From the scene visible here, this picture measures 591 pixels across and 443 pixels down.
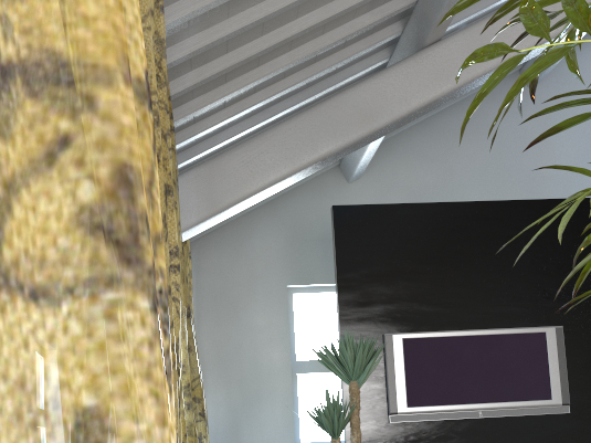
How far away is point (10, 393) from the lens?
11378 mm

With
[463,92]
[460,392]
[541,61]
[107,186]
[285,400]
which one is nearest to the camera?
[541,61]

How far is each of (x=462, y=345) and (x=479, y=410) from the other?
0.49 m

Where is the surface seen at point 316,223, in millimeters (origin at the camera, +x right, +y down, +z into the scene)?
(192, 23, 8959)

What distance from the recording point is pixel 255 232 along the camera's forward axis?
29.2 ft

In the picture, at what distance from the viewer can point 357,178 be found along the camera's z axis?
900cm

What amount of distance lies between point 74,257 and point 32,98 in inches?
103

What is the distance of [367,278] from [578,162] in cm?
318

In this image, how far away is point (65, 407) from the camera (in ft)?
43.3

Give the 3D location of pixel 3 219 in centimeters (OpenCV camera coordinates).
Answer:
(-326, -2, 1104)

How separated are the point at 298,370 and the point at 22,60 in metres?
6.27

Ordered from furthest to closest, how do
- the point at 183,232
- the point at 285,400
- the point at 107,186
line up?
1. the point at 107,186
2. the point at 285,400
3. the point at 183,232

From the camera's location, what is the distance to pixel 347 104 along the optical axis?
5753 millimetres

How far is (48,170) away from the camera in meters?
12.9

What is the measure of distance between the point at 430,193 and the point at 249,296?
6.36 feet

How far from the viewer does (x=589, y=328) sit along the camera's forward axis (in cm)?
724

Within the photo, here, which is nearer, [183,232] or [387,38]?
[183,232]

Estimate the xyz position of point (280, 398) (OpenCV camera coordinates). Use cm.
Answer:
(-14, 156, 859)

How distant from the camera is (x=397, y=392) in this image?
6.96 meters

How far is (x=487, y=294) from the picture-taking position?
7.23 metres

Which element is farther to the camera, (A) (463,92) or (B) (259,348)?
(B) (259,348)

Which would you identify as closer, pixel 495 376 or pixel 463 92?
pixel 463 92

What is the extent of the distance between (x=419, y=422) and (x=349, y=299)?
1.02m
